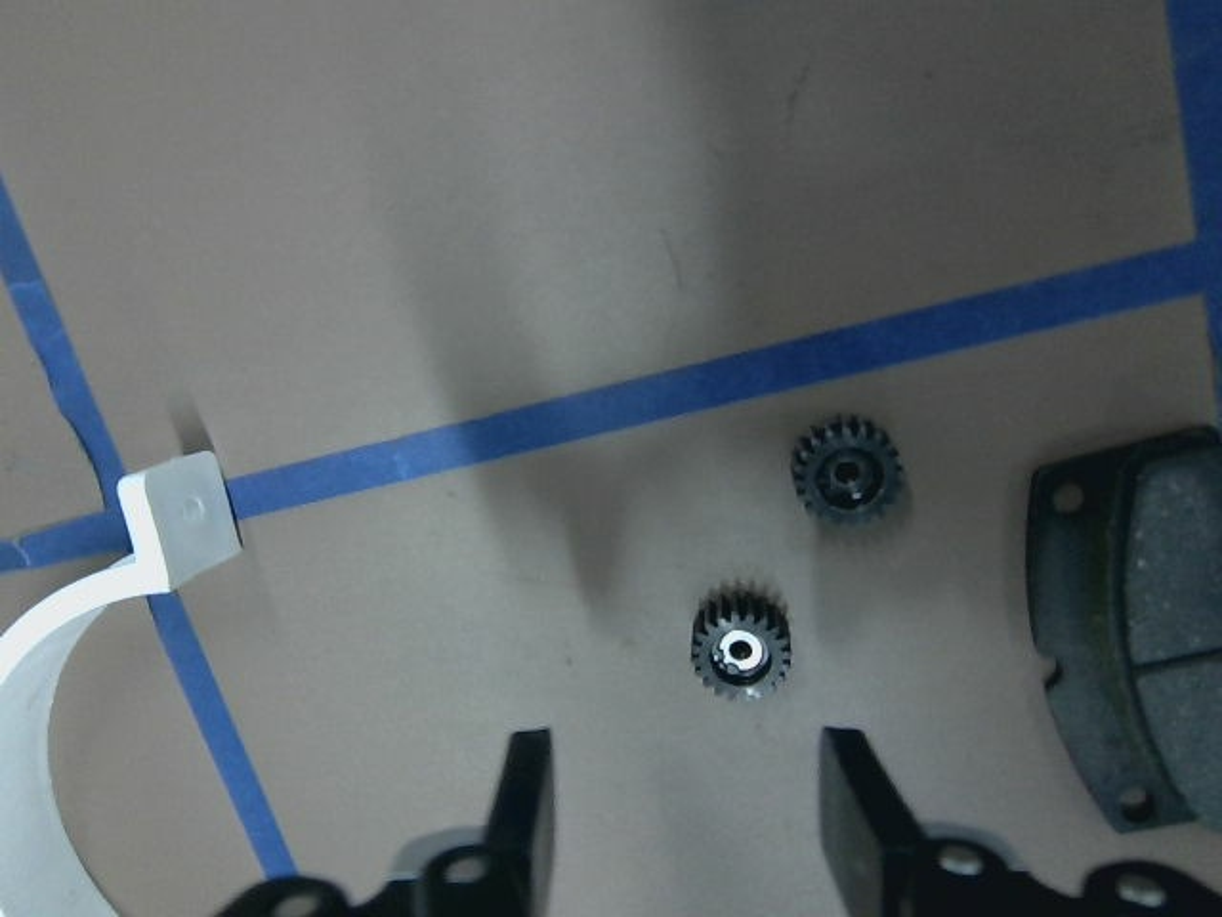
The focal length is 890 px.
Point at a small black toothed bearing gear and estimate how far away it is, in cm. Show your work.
Location: (739, 629)
Edge pixels: (741, 585), (741, 696)
Apparent size = 696 − 585 = 111 px
True size ≈ 2.5 cm
Distance = focal length × true size / apparent size = 890 × 2.5 / 111 = 20.0 cm
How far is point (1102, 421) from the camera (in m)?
0.178
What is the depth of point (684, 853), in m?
0.220
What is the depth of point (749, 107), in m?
0.170
